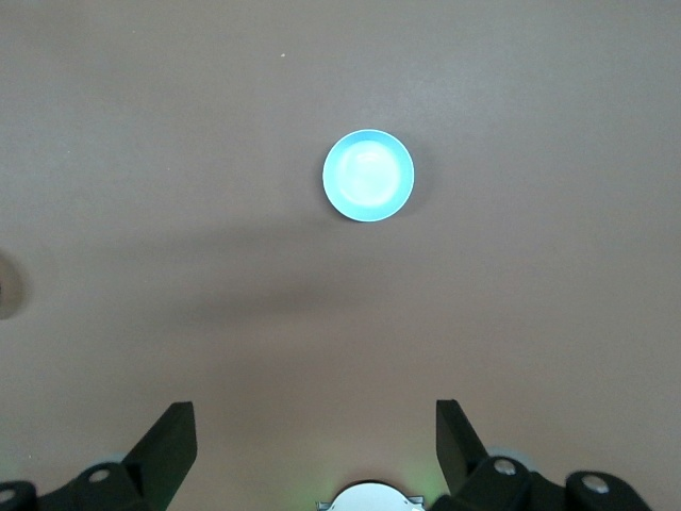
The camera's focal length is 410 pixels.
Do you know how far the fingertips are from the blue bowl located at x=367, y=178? approximately 17.7 in
